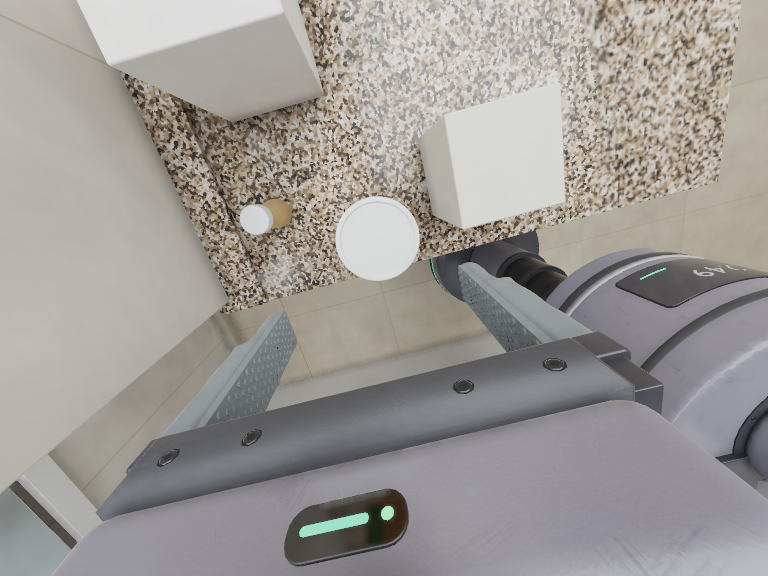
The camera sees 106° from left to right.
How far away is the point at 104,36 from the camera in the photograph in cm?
19.9

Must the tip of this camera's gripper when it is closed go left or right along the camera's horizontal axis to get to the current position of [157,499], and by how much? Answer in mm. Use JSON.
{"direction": "left", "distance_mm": 40}

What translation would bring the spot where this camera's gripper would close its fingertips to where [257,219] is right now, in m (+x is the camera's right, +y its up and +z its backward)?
(-0.142, 0.091, -0.155)

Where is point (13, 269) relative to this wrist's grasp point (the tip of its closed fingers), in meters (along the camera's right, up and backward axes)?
(-0.259, 0.024, -0.023)

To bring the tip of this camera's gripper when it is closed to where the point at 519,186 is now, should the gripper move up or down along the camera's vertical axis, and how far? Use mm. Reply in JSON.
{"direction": "up", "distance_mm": 114}

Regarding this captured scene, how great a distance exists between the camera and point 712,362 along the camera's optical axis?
0.956 ft

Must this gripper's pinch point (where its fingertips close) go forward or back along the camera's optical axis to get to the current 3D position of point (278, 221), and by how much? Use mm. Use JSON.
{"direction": "forward", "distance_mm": 200}

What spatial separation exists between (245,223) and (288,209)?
0.290 ft

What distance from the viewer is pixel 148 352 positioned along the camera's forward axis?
0.298m

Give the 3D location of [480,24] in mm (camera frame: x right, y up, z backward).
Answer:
(123, 335, -371)

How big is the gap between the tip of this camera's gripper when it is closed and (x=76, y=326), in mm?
253

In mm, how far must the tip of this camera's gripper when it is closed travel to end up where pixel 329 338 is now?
1394

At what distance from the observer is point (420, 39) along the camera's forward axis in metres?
0.373

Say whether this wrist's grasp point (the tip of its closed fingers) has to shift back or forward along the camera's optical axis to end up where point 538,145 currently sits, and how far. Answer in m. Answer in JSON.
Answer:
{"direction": "forward", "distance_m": 0.098}

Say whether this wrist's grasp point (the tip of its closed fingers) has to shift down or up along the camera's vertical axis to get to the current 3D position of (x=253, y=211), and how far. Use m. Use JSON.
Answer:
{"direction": "up", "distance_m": 0.099}

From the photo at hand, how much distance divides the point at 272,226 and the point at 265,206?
0.97 inches

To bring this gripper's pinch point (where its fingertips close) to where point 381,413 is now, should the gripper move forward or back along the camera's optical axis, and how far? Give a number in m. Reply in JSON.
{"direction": "back", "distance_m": 0.121}

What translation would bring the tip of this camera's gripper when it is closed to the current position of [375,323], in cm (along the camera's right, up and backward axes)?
(-3.8, -17.3, -132.7)

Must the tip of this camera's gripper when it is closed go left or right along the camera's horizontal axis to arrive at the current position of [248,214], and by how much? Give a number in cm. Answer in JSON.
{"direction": "left", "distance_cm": 15.1}
